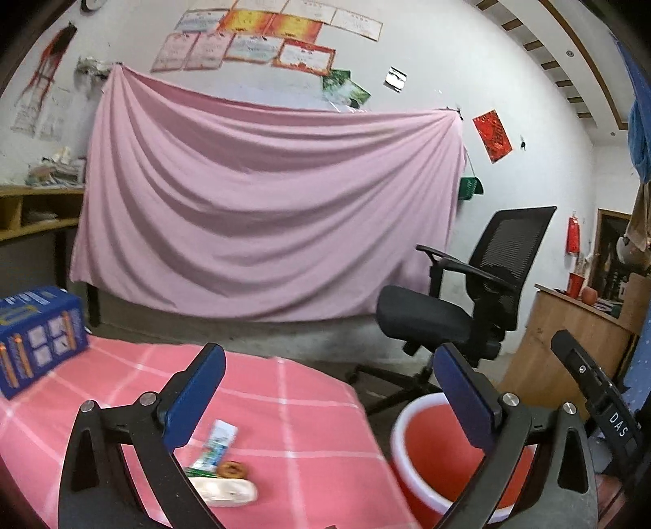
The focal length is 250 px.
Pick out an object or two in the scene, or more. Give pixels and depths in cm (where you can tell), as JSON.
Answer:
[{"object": "black office chair", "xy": [468, 309]}, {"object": "pink checked tablecloth", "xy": [293, 407], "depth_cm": 28.6}, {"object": "green-and-white tube-shaped wrapper", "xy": [216, 446], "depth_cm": 18.0}, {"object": "brown round scrap", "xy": [233, 469], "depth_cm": 16.1}]

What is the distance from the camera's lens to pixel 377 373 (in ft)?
3.561

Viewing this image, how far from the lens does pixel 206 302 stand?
3.220 ft

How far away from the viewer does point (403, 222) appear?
112.8 centimetres

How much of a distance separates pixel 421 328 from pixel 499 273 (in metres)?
0.392

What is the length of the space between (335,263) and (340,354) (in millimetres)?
516

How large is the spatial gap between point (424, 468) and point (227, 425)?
0.447m

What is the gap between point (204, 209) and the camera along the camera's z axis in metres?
0.895

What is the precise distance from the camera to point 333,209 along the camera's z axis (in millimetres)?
1045

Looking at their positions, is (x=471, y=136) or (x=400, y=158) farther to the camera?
(x=471, y=136)

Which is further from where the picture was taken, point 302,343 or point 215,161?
point 302,343

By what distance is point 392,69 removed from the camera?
0.970 metres

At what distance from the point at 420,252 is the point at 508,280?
0.537 metres

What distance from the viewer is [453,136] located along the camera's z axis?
108.2 cm

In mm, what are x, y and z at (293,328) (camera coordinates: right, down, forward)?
(-160, 259, 1193)

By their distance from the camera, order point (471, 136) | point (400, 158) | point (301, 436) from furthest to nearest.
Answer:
point (471, 136) > point (400, 158) > point (301, 436)

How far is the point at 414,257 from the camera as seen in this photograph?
117.2cm

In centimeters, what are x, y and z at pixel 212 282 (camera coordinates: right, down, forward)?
(-47.9, 3.0, 97.3)
